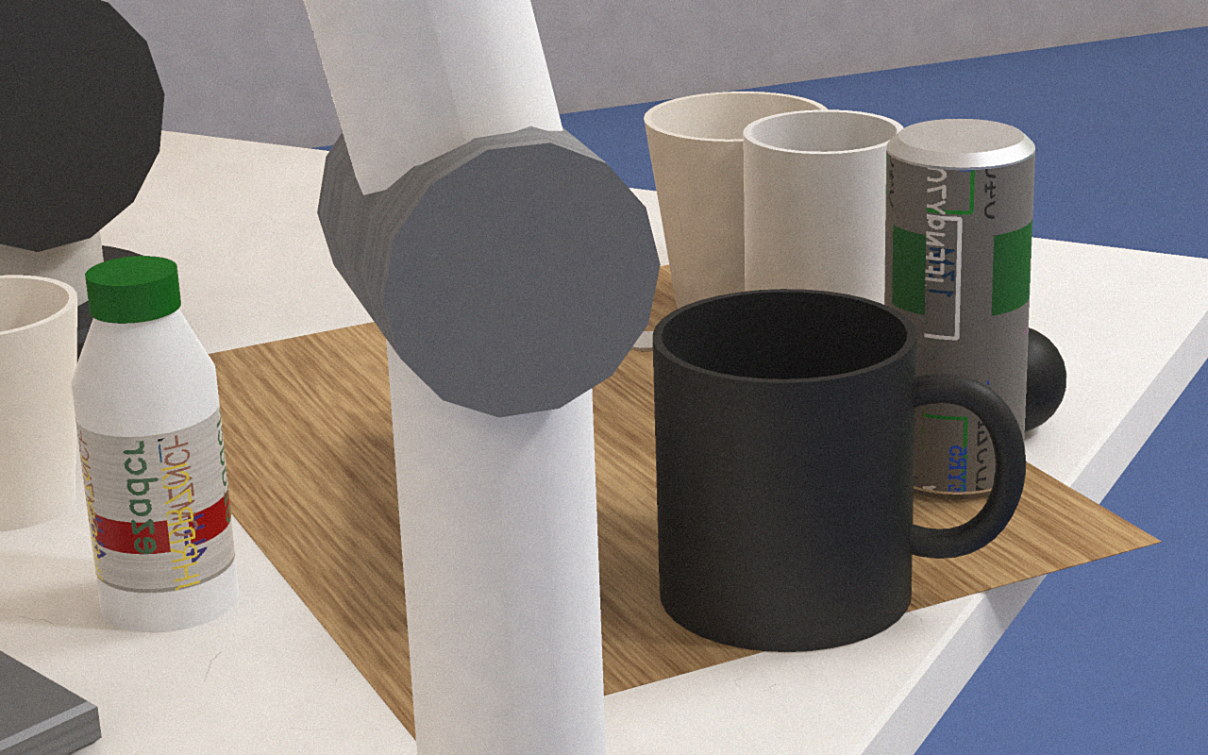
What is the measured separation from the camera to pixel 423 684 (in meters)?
0.558

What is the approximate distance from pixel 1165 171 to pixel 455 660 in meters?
3.735

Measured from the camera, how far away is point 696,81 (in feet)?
15.393

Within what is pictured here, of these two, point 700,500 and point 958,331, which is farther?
point 958,331

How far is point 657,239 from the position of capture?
1145 millimetres

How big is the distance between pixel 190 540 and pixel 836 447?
0.220 meters

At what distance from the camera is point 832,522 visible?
0.728 metres

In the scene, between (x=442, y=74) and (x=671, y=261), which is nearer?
(x=442, y=74)

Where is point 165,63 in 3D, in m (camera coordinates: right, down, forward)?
(-0.824, -0.590, 4.272)

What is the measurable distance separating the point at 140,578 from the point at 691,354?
20.1cm

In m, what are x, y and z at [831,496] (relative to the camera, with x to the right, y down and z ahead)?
(0.073, 0.038, 0.725)

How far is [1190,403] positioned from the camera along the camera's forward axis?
310.8 cm

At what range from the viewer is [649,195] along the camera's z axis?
1.214 metres

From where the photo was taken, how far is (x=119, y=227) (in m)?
1.193

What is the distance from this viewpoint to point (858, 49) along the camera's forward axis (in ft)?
15.770

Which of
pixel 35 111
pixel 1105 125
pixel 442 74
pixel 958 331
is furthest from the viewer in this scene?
pixel 1105 125

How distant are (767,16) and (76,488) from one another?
3.935m
